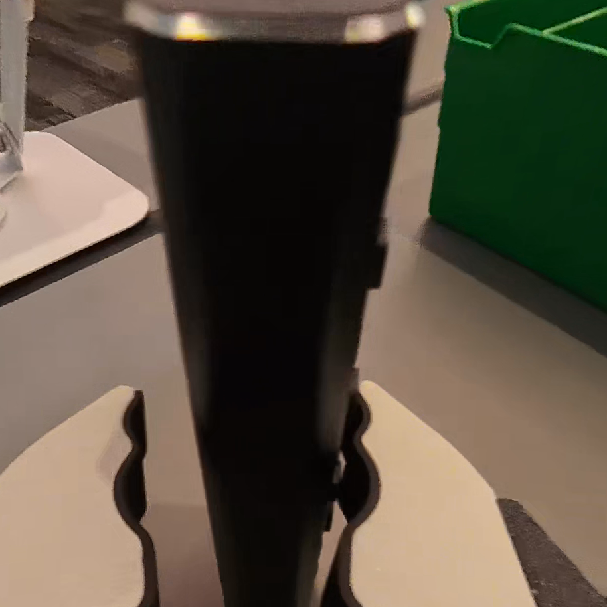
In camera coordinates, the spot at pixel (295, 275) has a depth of 0.063 m.
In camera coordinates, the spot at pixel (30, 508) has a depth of 0.078 m.
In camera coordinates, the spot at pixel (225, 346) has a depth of 0.071 m.
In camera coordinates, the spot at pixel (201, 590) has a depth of 0.162 m.
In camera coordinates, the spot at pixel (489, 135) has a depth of 0.299 m.
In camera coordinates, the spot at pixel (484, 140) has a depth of 0.302 m.
